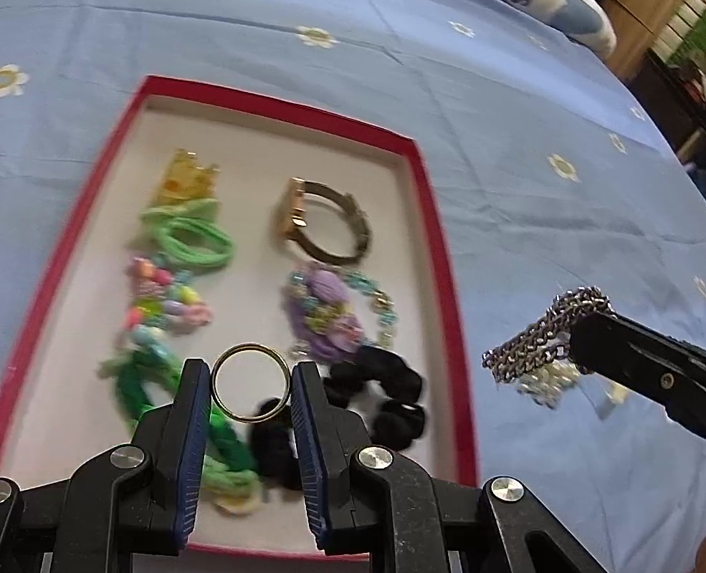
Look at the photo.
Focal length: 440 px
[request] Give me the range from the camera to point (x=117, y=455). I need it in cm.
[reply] Somewhere near 7.3 cm.
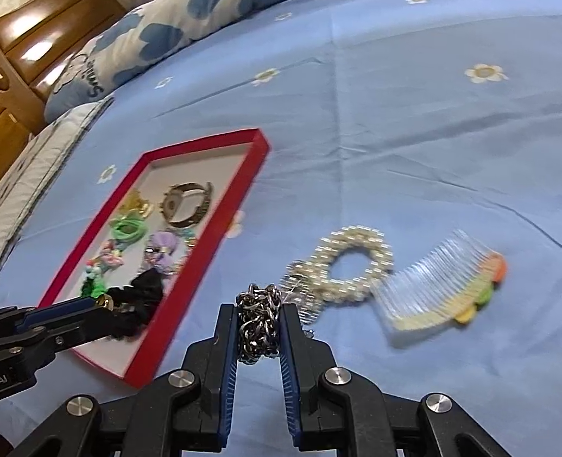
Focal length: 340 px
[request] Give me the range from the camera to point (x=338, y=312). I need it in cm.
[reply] Somewhere near 21.3 cm.
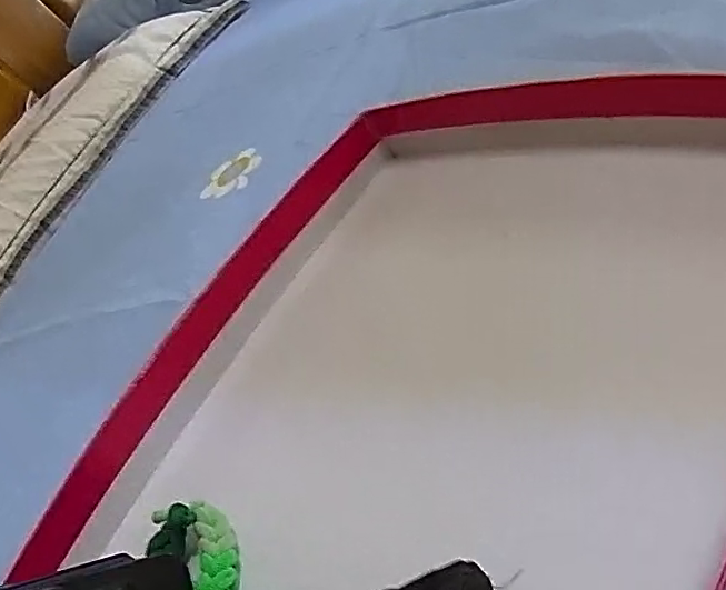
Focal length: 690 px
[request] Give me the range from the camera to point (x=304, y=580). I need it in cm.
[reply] Somewhere near 17.6 cm.
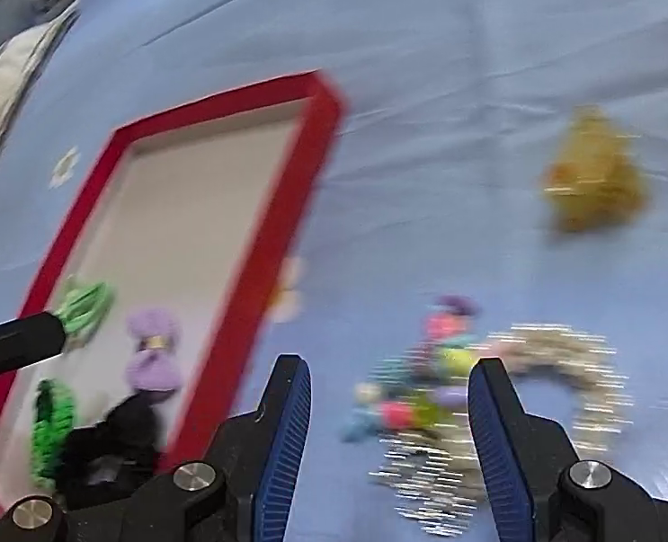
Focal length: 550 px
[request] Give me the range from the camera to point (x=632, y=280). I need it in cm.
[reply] Somewhere near 16.7 cm.
